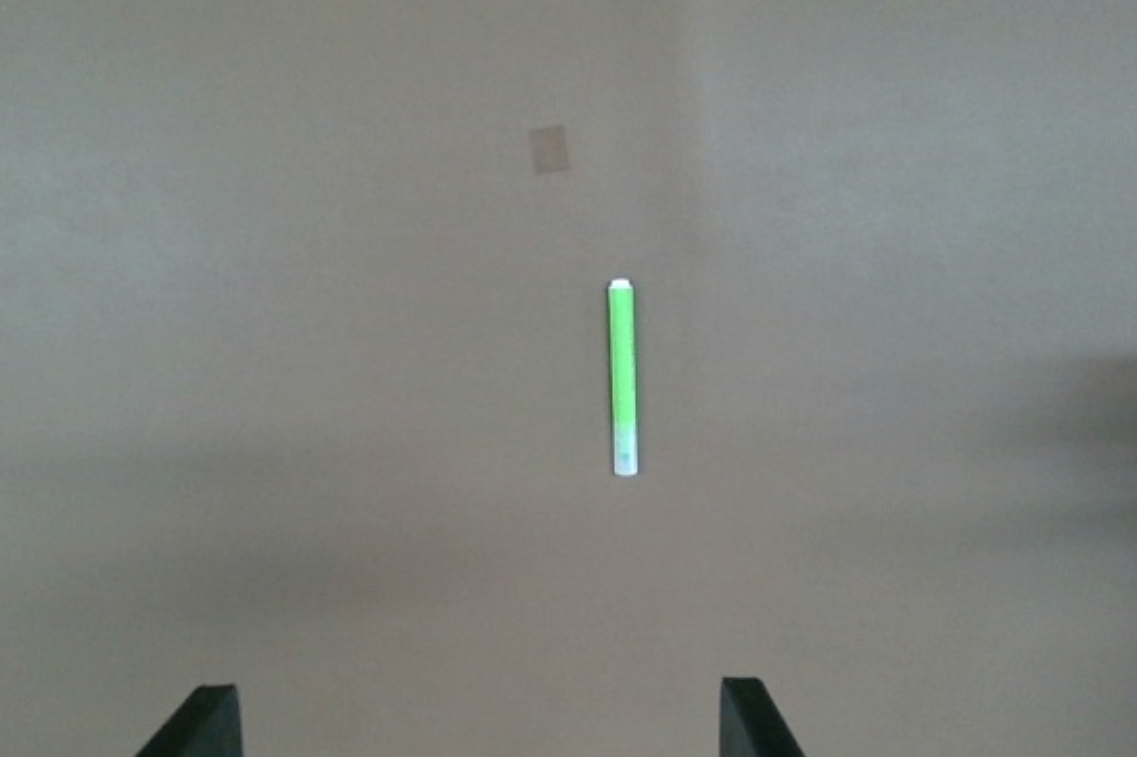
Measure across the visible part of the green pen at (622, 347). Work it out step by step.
Physical span ≈ 13.4 cm
Edge pixels: (620, 279), (626, 475)
Span in the image = sqrt((626 - 620)^2 + (475 - 279)^2) = 196 px
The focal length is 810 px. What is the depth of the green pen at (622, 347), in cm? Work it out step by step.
Distance = focal length * physical span / span in the image = 810 * 13.4 / 196 = 55.4 cm
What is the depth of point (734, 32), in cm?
52.7
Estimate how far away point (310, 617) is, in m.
0.57
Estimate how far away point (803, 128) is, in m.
0.53
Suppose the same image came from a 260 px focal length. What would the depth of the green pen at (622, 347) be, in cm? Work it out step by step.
Distance = focal length * physical span / span in the image = 260 * 13.4 / 196 = 17.8 cm
